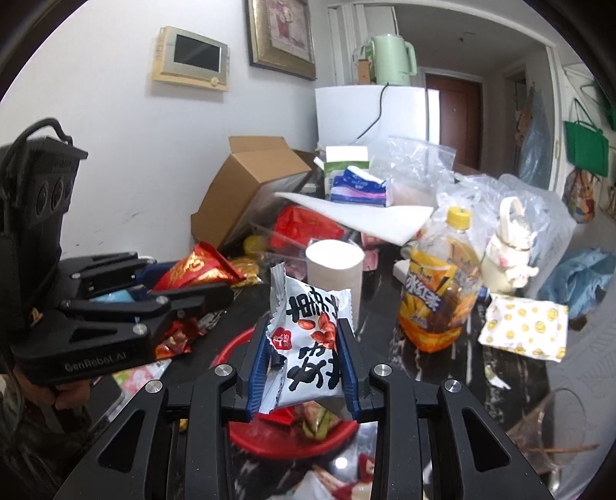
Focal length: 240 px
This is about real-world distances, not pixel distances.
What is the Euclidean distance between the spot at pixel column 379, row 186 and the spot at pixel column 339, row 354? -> Approximately 481 mm.
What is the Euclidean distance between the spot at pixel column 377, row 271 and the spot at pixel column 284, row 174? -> Approximately 278 mm.
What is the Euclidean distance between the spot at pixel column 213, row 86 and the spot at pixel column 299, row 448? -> Approximately 693 mm.
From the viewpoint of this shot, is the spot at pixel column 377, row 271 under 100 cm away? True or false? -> True.
